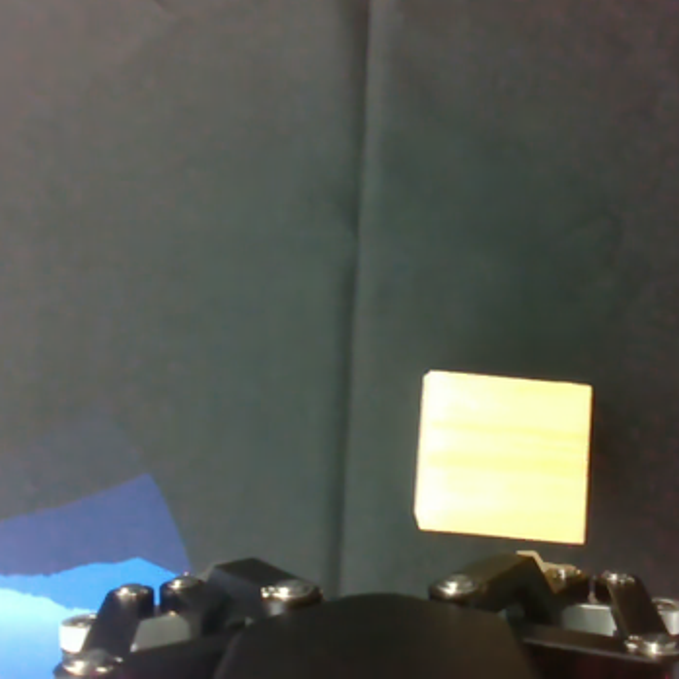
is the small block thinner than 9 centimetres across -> yes
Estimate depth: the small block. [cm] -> 32.9 centimetres
